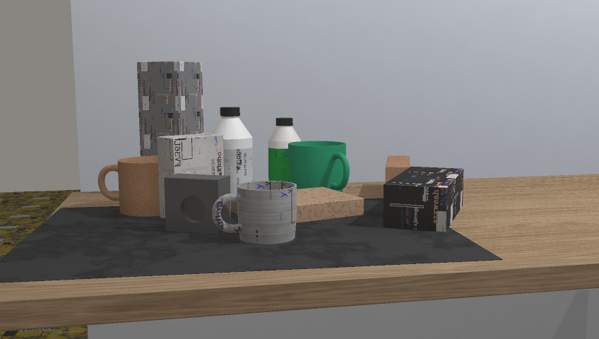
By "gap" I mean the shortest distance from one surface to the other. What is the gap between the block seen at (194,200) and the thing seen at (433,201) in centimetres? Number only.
19.7
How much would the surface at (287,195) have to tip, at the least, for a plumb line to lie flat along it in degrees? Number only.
0
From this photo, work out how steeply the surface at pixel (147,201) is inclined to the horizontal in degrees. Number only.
90
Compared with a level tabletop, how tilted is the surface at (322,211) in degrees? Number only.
90
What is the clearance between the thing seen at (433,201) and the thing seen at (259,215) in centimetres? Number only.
12.0
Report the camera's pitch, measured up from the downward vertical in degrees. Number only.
82
